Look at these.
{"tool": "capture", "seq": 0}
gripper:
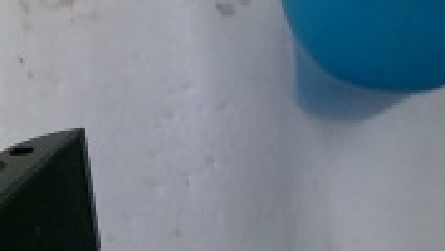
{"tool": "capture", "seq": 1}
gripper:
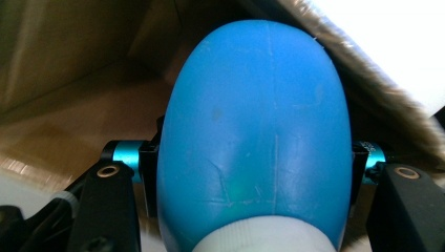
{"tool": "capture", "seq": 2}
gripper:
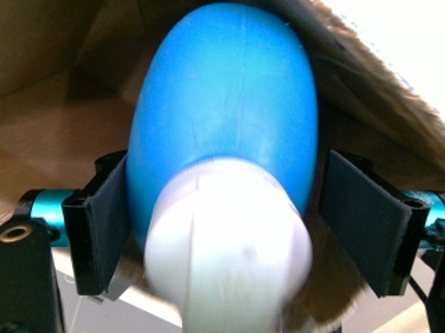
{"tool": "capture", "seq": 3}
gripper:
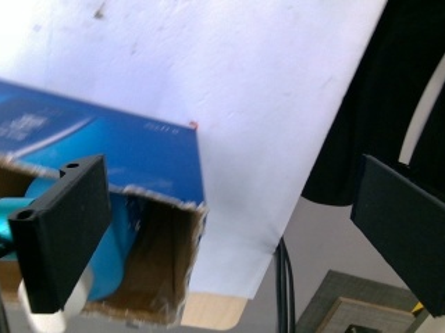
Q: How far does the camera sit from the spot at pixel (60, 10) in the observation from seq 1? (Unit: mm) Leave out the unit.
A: 94
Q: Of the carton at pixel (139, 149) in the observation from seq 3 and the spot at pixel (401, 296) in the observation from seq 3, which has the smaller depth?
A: carton at pixel (139, 149) in the observation from seq 3
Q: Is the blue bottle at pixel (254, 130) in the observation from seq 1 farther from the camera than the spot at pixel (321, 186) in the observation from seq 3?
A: no
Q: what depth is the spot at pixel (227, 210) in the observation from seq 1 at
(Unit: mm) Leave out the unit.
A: 60
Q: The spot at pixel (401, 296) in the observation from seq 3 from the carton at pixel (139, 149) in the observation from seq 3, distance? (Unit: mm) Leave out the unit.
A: 1420
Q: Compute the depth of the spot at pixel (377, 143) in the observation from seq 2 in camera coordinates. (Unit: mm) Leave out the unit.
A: 122
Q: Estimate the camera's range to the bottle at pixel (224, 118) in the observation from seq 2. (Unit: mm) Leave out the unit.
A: 70
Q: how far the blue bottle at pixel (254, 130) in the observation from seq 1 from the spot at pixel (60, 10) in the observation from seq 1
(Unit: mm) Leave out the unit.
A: 95
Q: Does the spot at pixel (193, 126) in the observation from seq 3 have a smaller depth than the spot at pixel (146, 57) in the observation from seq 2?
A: no
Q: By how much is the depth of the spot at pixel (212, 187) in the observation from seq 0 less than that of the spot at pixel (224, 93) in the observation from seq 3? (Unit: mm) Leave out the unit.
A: 42
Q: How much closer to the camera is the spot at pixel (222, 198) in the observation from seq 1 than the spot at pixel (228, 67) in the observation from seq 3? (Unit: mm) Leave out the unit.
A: 236
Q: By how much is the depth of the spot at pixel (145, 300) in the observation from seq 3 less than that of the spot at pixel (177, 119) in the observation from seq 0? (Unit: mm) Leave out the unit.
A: 59
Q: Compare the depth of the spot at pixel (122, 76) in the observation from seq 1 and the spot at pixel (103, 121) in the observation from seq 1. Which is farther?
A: spot at pixel (122, 76) in the observation from seq 1
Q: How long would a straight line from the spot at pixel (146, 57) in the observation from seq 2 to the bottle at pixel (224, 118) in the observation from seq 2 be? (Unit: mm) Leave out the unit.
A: 175
